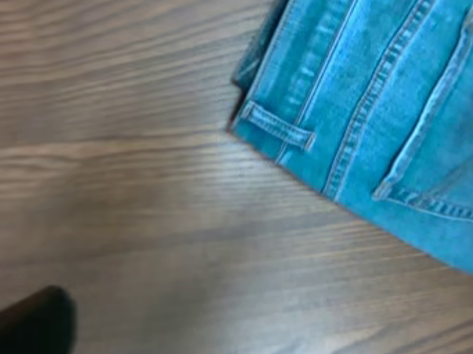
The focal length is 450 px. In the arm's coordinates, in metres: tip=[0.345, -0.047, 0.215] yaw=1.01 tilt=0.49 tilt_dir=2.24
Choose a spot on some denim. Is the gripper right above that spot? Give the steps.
Denim: at (443, 103)
Where the gripper would land: (225, 203)
Gap right in the image: about 0.149 m
Gap up in the image: about 0.071 m
Image right, in the arm's axes = (cos(yaw), sin(yaw)) = (cos(1.01), sin(1.01)) = (0.532, 0.847)
Image up, in the arm's axes = (-sin(yaw), cos(yaw)) = (-0.847, 0.532)
Move = gap right * image right + gap up * image up = 0.149 * (0.532, 0.847) + 0.071 * (-0.847, 0.532) = (0.019, 0.164) m
Target = tip + move = (0.345, -0.047) + (0.019, 0.164) = (0.364, 0.117) m
Distance to move = sqrt(0.019^2 + 0.164^2) = 0.165 m
Lined up (within 0.02 m)? 0.165 >= 0.02, so no
